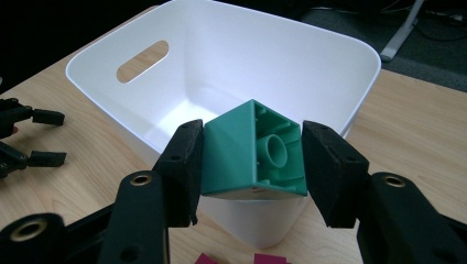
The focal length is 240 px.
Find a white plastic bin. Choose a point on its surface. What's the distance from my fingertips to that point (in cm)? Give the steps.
Where the fingertips would meet: pixel (251, 145), depth ~ 11.2 cm
White plastic bin: pixel (247, 54), depth ~ 30.2 cm
Ahead = object depth - fingertip depth = 30.2 - 11.2 = 19.0 cm
Right of the fingertips ~ 0.9 cm
Down from the fingertips ~ -10.4 cm
Distance = sqrt(ahead**2 + right**2 + down**2) = sqrt(19.0**2 + 0.9**2 + (-10.4)**2) = 21.7 cm
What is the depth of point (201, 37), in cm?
33.2
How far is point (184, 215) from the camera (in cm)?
7.7
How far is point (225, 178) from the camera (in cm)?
8.7
